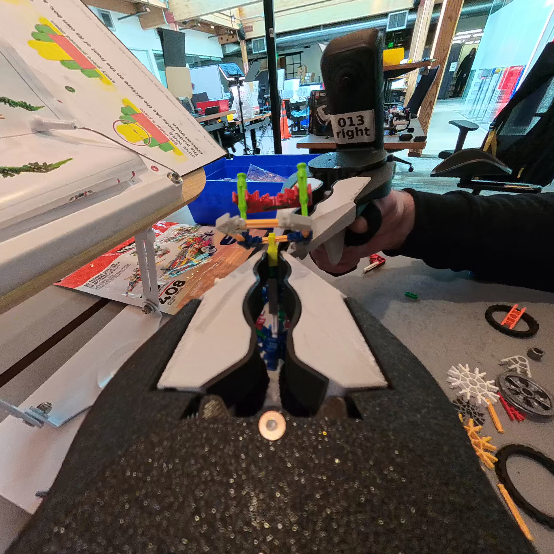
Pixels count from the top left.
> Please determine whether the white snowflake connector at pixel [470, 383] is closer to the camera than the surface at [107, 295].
yes
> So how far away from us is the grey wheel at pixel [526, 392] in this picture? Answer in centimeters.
20.4 cm, roughly.
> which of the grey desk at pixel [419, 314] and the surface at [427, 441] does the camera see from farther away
That would be the grey desk at pixel [419, 314].
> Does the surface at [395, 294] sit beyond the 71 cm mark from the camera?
no
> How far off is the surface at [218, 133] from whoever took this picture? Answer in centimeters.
I'd say 299.0 cm.
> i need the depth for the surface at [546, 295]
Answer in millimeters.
Close to 292 mm.
